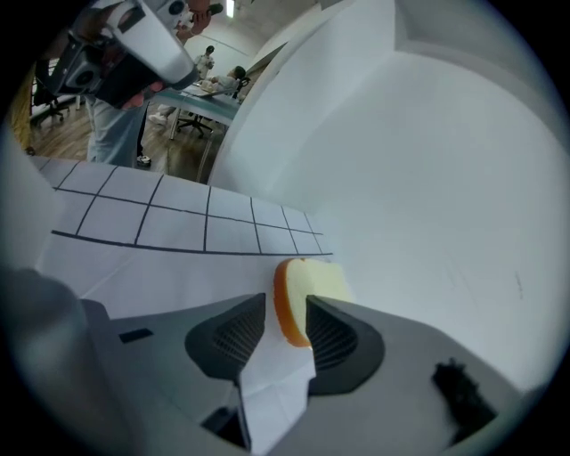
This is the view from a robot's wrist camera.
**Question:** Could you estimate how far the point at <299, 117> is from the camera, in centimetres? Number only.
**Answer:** 32.3

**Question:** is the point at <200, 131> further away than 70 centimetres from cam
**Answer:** Yes

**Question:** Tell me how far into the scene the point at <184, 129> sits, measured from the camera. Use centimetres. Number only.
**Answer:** 126.6

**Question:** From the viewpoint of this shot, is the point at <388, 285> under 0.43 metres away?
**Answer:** Yes

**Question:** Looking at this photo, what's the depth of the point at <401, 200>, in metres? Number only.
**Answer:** 0.196

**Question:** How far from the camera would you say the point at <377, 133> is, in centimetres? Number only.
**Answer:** 23.2

